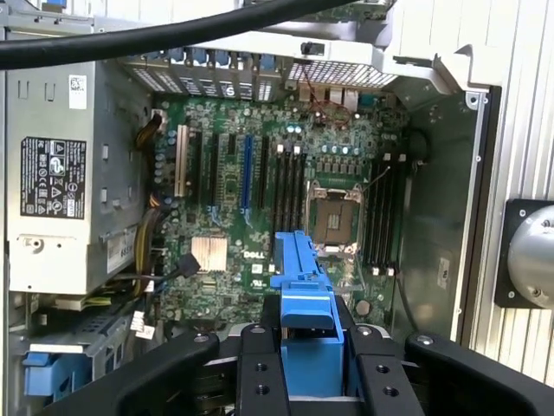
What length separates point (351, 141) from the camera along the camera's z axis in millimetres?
439

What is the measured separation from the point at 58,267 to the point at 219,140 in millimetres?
225

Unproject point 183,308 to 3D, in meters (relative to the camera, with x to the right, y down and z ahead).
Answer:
(-0.121, 0.126, 0.444)

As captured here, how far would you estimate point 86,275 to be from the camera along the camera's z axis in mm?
285

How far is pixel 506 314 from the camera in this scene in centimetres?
50.9

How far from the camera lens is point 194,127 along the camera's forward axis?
0.420 m

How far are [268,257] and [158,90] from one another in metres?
0.245

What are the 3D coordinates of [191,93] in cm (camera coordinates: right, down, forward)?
(-10.2, -14.3, 40.9)

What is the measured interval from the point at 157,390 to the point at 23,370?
1.035 ft

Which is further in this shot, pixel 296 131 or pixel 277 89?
pixel 296 131

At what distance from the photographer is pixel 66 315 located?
351mm

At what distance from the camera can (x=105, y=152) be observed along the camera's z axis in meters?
0.297

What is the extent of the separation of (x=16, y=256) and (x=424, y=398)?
1.036 feet

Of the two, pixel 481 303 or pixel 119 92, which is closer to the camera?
pixel 119 92

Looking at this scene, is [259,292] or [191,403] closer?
[191,403]

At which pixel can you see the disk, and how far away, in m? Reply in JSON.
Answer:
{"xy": [305, 295], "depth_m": 0.121}

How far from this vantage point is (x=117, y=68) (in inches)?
12.15

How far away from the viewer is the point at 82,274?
0.931 ft
